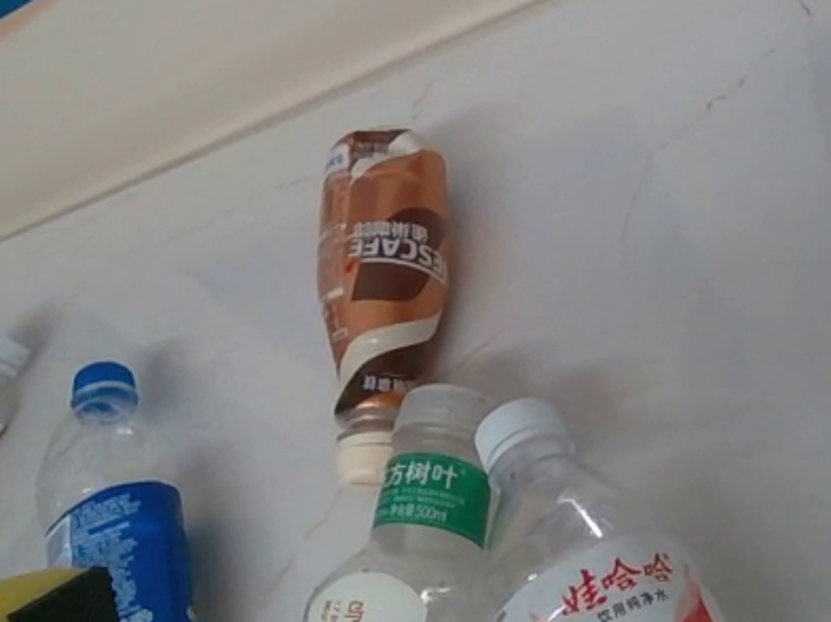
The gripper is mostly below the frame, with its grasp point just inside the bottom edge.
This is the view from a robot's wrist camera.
### Report fingertip-to-blue-capped bottle at (119, 549) range.
(a) 1.29 m
(b) 2.66 m
(c) 0.30 m
(d) 0.62 m
(c) 0.30 m

### By how much, and which way, is the brown-wrapped bottle at (385, 278) off to the side of the gripper?
(a) 0.06 m to the right
(b) 0.06 m to the left
(b) 0.06 m to the left

### How far forward until the jaws are level with the brown-wrapped bottle at (385, 278)?
(a) 0.44 m
(b) 0.75 m
(c) 0.25 m
(d) 0.15 m
(c) 0.25 m

